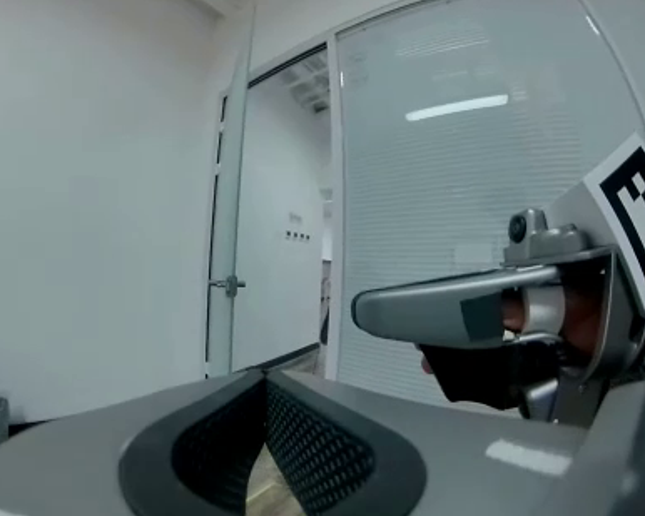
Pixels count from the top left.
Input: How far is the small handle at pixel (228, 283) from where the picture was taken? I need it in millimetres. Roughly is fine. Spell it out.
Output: seven hundred fifty-four millimetres
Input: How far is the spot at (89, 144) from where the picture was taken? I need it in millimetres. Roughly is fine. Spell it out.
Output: nine hundred twenty-five millimetres
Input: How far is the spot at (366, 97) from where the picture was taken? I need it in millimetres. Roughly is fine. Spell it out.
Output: one thousand seven millimetres
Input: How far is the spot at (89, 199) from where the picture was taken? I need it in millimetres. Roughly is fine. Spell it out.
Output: nine hundred fifty millimetres
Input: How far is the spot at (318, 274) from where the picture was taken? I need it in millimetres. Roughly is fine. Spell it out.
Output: one thousand one hundred eighteen millimetres
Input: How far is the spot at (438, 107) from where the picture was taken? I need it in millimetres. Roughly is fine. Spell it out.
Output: eight hundred seventy-one millimetres
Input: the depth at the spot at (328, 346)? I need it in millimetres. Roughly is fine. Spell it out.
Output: nine hundred ninety-nine millimetres
